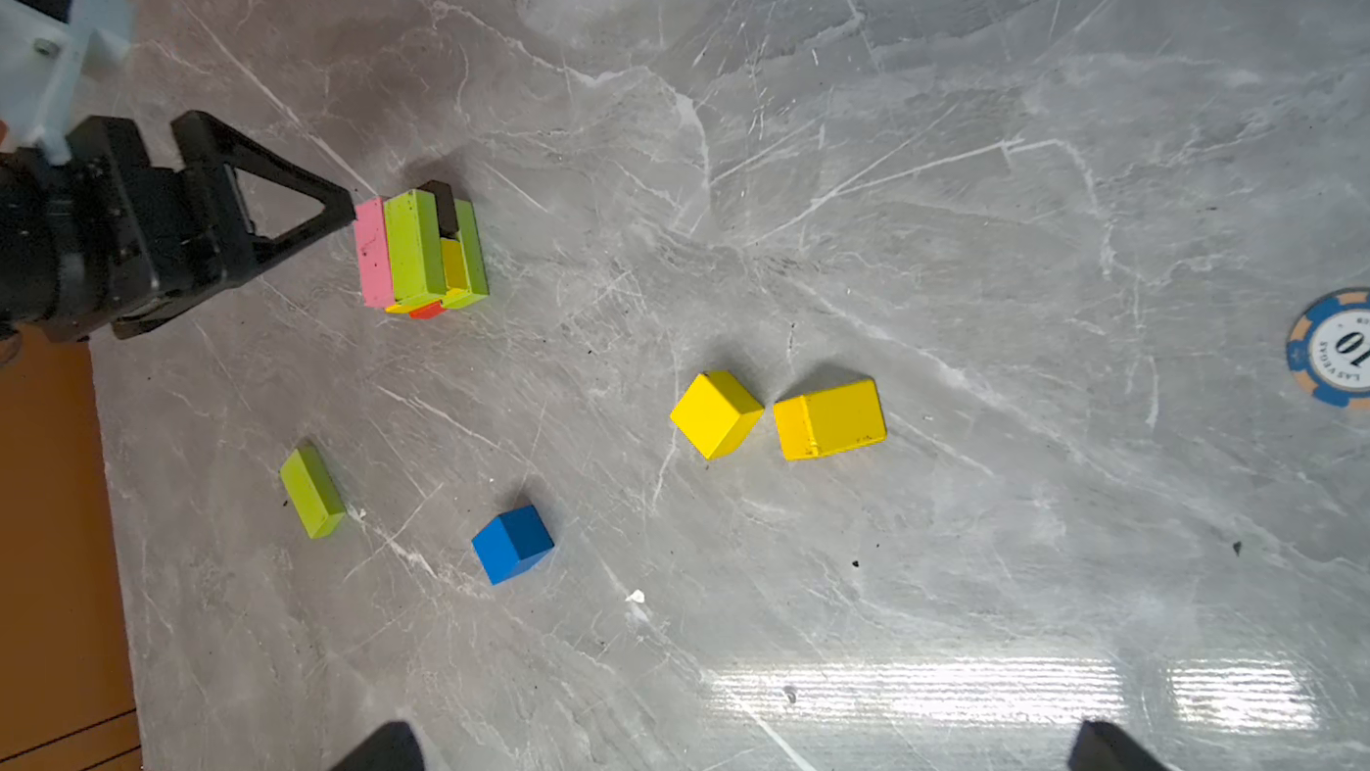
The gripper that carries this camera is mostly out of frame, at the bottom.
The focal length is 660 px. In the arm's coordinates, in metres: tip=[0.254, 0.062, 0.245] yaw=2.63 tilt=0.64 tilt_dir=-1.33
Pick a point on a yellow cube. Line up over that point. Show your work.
Yellow cube: pixel (717, 411)
Spot straight below the gripper: (968, 487)
Gap right in the image ≈ -0.115 m
Gap up in the image ≈ 0.032 m
Image right, in the arm's axes = (cos(yaw), sin(yaw)) = (cos(2.63), sin(2.63)) = (-0.872, 0.490)
Image up, in the arm's axes = (-sin(yaw), cos(yaw)) = (-0.490, -0.872)
Move = gap right · image right + gap up · image up = -0.115 · (-0.872, 0.490) + 0.032 · (-0.490, -0.872) = (0.085, -0.084) m
New position = tip + move = (0.254, 0.062) + (0.085, -0.084) = (0.339, -0.022) m
Length of the move = √(0.085² + (-0.084)²) = 0.120 m
Lined up already (within 0.02 m)? 0.120 ≥ 0.02, so no
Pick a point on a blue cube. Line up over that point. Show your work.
Blue cube: pixel (514, 542)
Spot straight below the gripper: (968, 487)
Gap right in the image ≈ -0.254 m
Gap up in the image ≈ -0.045 m
Image right, in the arm's axes = (cos(yaw), sin(yaw)) = (cos(2.63), sin(2.63)) = (-0.872, 0.490)
Image up, in the arm's axes = (-sin(yaw), cos(yaw)) = (-0.490, -0.872)
Move = gap right · image right + gap up · image up = -0.254 · (-0.872, 0.490) + (-0.045) · (-0.490, -0.872) = (0.244, -0.085) m
New position = tip + move = (0.254, 0.062) + (0.244, -0.085) = (0.498, -0.023) m
Length of the move = √(0.244² + (-0.085)²) = 0.258 m
Lined up already (within 0.02 m)? 0.258 ≥ 0.02, so no
